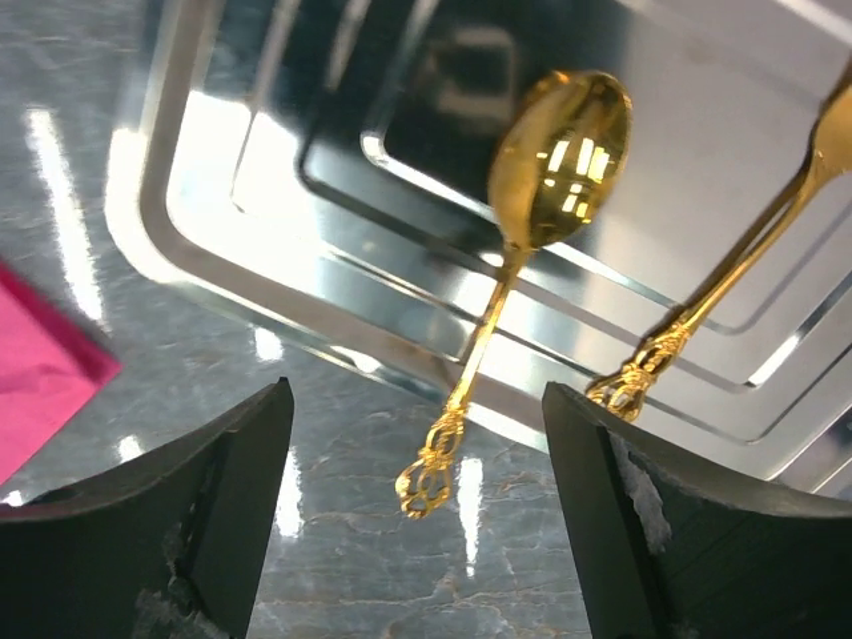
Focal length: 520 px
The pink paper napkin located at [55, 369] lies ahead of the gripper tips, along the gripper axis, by 6.5 cm.
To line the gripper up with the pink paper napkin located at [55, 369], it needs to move 17.7 cm to the left.
